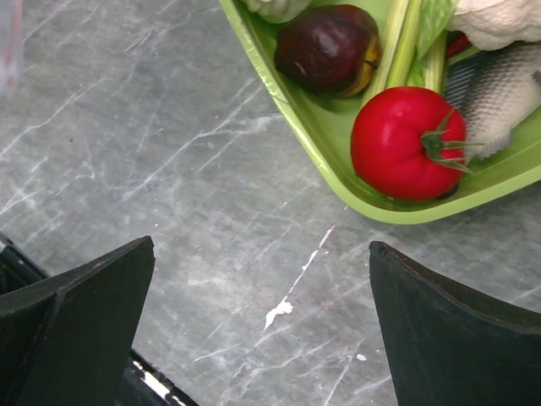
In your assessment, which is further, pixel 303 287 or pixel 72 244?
pixel 72 244

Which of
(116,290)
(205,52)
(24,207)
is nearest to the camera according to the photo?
(116,290)

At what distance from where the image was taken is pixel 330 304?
1.091ft

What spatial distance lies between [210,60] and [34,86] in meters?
0.22

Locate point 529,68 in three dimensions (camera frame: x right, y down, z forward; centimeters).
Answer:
(18.8, -9.8, 26.2)

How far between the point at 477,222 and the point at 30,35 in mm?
520

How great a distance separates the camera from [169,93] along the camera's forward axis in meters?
0.38

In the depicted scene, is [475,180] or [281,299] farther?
[281,299]

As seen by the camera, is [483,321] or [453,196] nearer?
[483,321]

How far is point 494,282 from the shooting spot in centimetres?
30.3

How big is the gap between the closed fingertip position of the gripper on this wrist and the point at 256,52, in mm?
183

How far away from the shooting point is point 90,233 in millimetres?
394

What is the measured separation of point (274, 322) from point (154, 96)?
0.854ft

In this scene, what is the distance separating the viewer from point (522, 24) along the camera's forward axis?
0.738 feet

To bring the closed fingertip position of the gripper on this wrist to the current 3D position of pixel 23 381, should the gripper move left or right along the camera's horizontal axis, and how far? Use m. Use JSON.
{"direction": "left", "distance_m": 0.045}

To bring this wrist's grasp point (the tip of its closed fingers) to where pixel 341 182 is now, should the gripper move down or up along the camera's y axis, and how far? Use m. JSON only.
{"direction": "up", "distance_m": 0.033}

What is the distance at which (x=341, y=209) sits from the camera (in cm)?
33.5

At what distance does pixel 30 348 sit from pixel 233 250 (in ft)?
0.92

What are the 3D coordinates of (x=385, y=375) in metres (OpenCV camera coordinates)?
(0.101, 0.151, 0.318)

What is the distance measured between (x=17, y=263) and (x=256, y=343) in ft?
0.94

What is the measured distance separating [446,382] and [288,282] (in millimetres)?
264

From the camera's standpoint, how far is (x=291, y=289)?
1.120 ft

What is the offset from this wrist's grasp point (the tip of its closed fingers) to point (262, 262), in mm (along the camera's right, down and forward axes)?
(-3, 39, 200)

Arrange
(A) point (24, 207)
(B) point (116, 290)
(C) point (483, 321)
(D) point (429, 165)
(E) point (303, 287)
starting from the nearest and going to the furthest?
(C) point (483, 321)
(B) point (116, 290)
(D) point (429, 165)
(E) point (303, 287)
(A) point (24, 207)

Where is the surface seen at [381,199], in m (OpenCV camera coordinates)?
(0.083, -0.003, 0.274)

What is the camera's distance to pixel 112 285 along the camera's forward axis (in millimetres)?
112

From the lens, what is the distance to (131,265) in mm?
127
